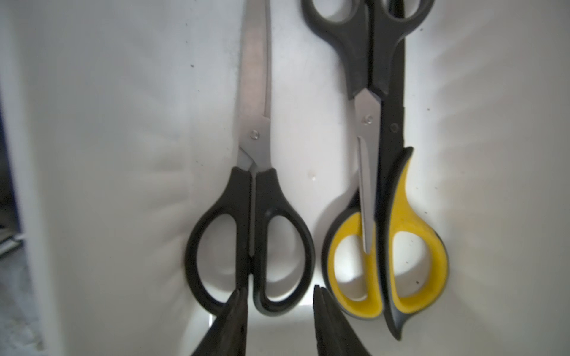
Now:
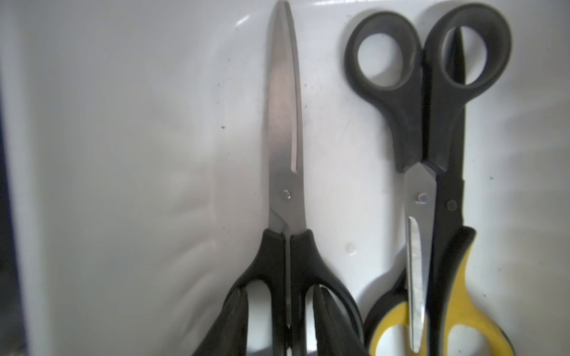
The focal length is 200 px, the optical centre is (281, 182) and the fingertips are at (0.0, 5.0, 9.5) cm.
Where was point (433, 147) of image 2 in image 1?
[376, 73]
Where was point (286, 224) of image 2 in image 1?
[254, 162]
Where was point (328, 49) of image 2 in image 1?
out of view
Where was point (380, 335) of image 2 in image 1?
[337, 244]
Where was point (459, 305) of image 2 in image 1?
[401, 211]
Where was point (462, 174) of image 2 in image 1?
[403, 102]
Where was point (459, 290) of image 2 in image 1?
[400, 197]
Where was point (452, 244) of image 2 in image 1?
[395, 163]
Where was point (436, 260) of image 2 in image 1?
[382, 177]
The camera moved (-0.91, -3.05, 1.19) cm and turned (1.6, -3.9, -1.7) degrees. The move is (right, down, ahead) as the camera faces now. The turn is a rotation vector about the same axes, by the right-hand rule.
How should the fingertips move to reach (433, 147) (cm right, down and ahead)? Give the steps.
Same point in image 1: (376, 73)
Lens distortion: small, but non-square pixels can throw off triangulation
Depth ≈ 8.5 cm
Right of the camera = (x - centre x) × depth / focal length = (433 - 281) × 8.5 / 200 = 6.5 cm
Down from the camera = (y - centre y) × depth / focal length = (147 - 182) × 8.5 / 200 = -1.5 cm
From the fingertips = (right, down, depth) - fingertips = (6.5, -1.5, 8.5) - (0.0, 5.0, 9.5) = (6.5, -6.5, -1.0) cm
Between the fingers? no
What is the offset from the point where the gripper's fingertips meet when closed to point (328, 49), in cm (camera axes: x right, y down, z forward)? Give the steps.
Same point in image 1: out of view, so can't triangulate
Depth ≈ 9.3 cm
Right of the camera ≈ 2.2 cm
Down from the camera ≈ -5.8 cm
From the fingertips = (right, down, depth) - fingertips = (2.2, -5.8, 9.3) - (0.0, 5.0, 9.5) = (2.2, -10.8, -0.2) cm
Between the fingers? no
